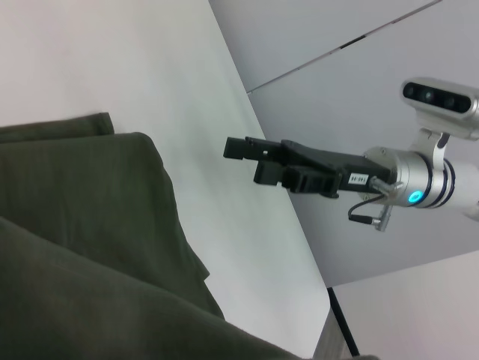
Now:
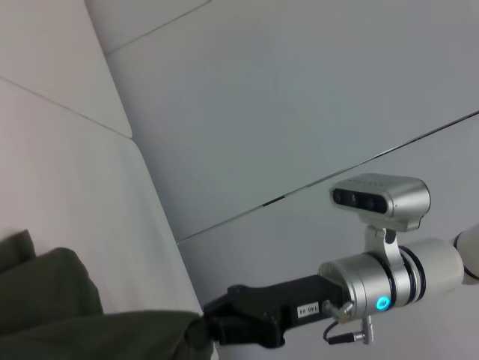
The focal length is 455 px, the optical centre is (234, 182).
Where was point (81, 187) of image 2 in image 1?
[140, 35]
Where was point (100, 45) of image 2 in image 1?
out of view
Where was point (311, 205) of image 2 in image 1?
[396, 45]
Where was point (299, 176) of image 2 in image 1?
[383, 10]
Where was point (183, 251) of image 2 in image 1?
[254, 101]
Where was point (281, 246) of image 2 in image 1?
[358, 92]
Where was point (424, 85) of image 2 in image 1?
out of view
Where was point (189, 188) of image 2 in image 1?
[258, 32]
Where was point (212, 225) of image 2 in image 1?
[283, 72]
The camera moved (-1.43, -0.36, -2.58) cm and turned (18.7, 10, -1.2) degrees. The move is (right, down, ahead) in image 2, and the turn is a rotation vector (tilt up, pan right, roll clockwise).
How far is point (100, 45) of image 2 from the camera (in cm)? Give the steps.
In image 1: out of view, so can't triangulate
Estimated depth ≈ 81.9 cm
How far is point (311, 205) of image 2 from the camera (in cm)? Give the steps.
In image 1: (396, 45)
Lens distortion: small
Corrected for the turn = (396, 45) rotated by (-18.7, -10, 1.2) degrees = (307, 203)
Disparity in x = 307 - 311 = -4 px, too small to triangulate
Estimated depth ≈ 74.9 cm
